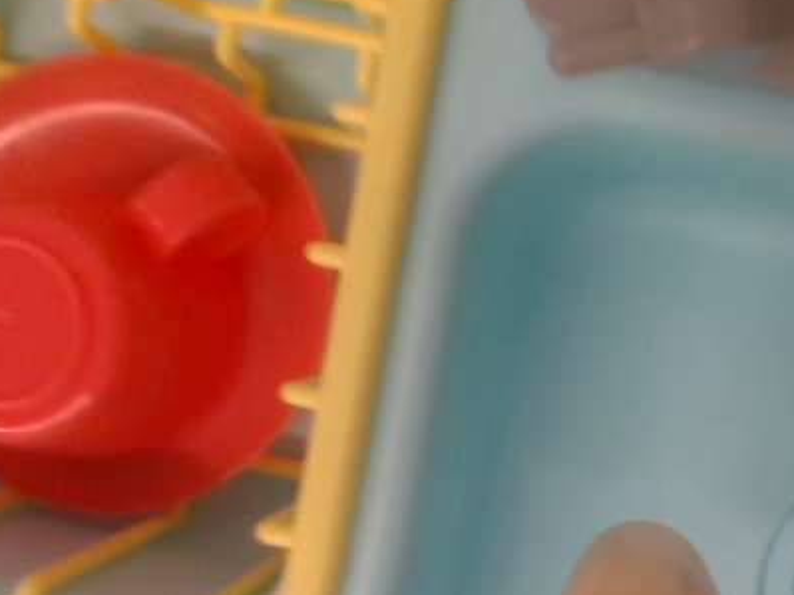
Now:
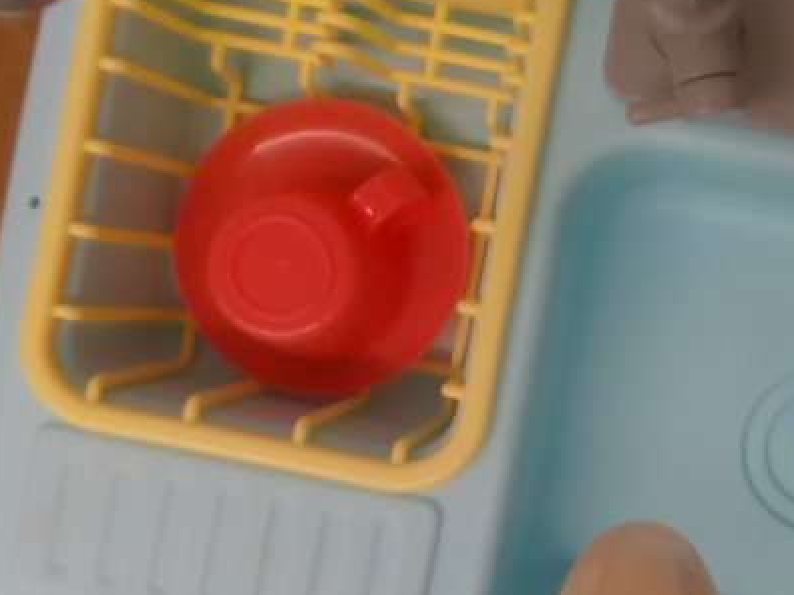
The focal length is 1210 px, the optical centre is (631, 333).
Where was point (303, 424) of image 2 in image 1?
[32, 586]
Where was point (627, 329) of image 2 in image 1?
[585, 407]
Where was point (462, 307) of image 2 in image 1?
[293, 393]
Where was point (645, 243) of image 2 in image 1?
[612, 276]
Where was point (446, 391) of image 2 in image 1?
[264, 533]
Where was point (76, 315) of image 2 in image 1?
out of view
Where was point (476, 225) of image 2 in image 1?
[315, 255]
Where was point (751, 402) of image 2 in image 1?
[774, 521]
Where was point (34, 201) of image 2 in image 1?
out of view
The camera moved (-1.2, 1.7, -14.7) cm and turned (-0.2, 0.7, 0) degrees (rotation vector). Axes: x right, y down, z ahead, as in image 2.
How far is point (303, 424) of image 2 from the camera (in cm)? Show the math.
Match in image 1: (32, 586)
Lens distortion: too large to triangulate
Estimated depth: about 36.7 cm
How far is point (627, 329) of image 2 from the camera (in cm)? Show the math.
Match in image 1: (585, 407)
Lens distortion: small
Corrected for the turn = (585, 407) rotated by (0.2, -0.7, 0) degrees = (570, 403)
Shift in y = 403 - 329 = 74 px
Pixels from centre = 403 - 333 = 70 px
Depth = (focal length * move down - pixels from centre * move ahead) / shift = (1210 * 1.7 - 70 * (-14.7)) / 74 = (2057 - (-1029)) / 74 = 3086 / 74 = 41.7 cm
